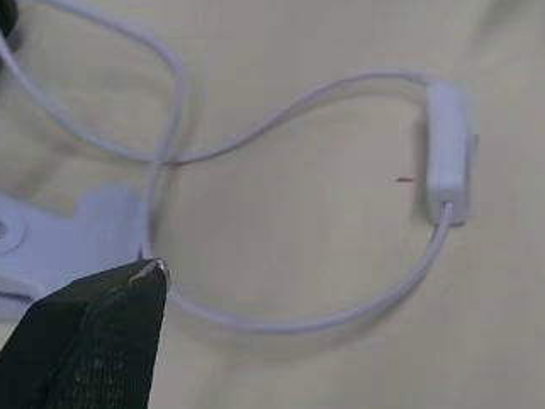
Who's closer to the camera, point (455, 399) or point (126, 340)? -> Point (126, 340).
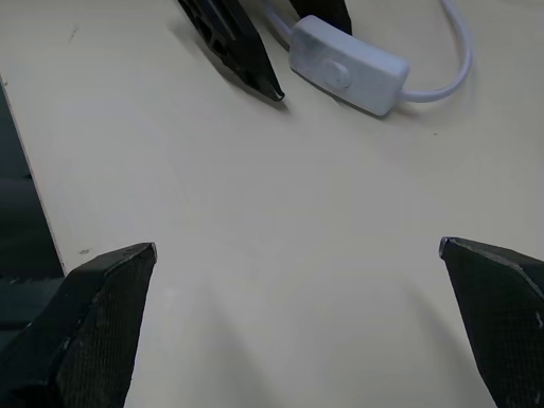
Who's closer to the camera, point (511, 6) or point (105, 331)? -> Point (105, 331).
